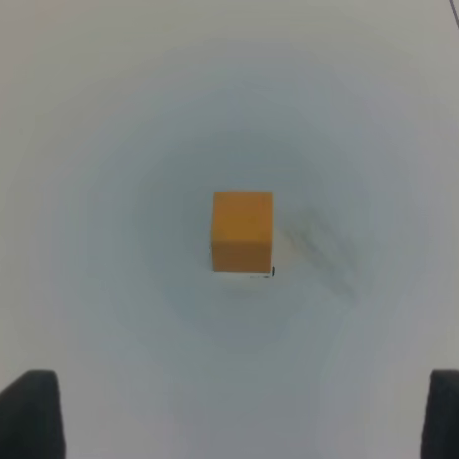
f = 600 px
the orange block @ (242, 229) less than 17 in from the end effector fingertips
Reply YES or NO.
Answer: YES
